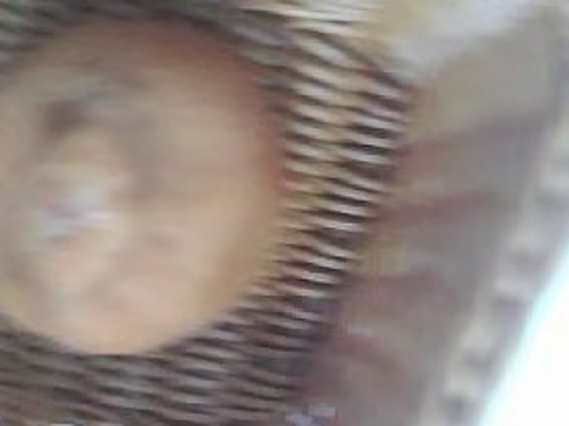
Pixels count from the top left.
For this image, determine the depth of the point at (164,104).
The point at (164,104) appears at a camera distance of 24.2cm.
Is the distance from the camera to the point at (460,286) smaller than the distance from the camera to the point at (218,338)? (Y/N)
Y.
Not the pixel distance, the real one: how far is the point at (309,201) from the point at (158,189)?
The distance separating the point at (309,201) and the point at (158,189) is roughly 6.5cm.
What distance is the point at (441,187) from the camera at?
Looking through the camera, the point at (441,187) is about 25.9cm away.
Guess how far the point at (158,189) is from the lens.
Along the camera's viewing axis, the point at (158,189) is 23.6cm out.
depth of the point at (309,201)
From the lens, the point at (309,201) is about 29.1cm away.
Give me the depth of the point at (356,280).
The point at (356,280) lies at roughly 29.0cm from the camera.
